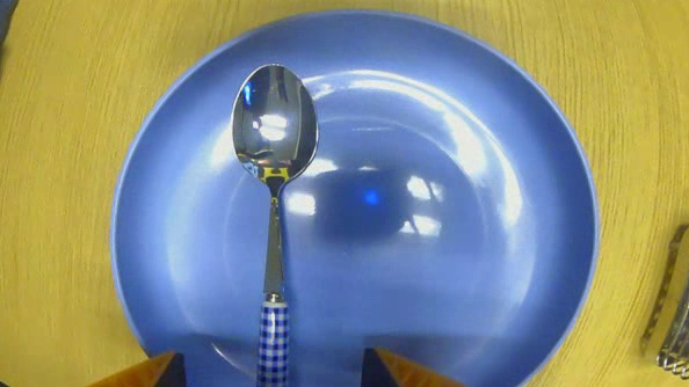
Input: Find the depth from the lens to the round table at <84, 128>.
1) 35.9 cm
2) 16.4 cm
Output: 2)
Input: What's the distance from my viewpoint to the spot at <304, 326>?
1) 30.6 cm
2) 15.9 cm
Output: 2)
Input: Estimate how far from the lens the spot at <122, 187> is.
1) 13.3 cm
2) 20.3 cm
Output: 1)
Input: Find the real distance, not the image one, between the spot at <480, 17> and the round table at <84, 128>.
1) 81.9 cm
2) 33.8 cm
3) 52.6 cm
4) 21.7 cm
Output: 4)
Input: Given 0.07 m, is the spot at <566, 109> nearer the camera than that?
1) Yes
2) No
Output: 2)
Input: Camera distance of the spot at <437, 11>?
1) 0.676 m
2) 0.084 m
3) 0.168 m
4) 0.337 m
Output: 3)
